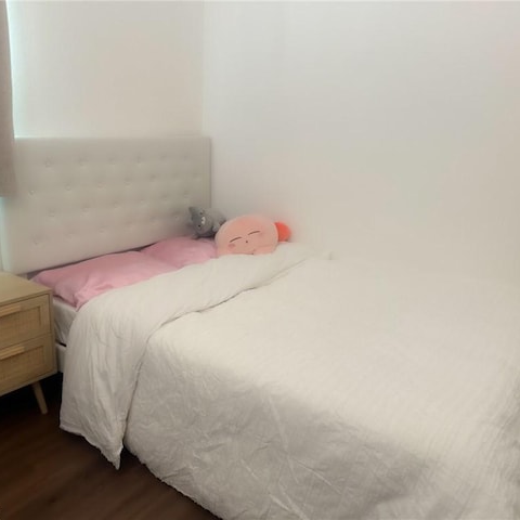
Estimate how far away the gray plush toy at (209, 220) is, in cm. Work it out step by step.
Opposite edges: (189, 220), (226, 220)
Physical size ≈ 21.5 cm
Apparent size = 226 − 189 = 37 px
Focal length ≈ 470 px
Depth = focal length × physical size / apparent size = 470 × 21.5 / 37 = 273.1 cm
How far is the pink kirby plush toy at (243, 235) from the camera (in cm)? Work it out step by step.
Opposite edges: (215, 236), (278, 233)
Physical size ≈ 33.9 cm
Apparent size = √((278 − 215)² + (236 − 233)²) = 63 px
Depth = focal length × physical size / apparent size = 470 × 33.9 / 63 = 252.9 cm
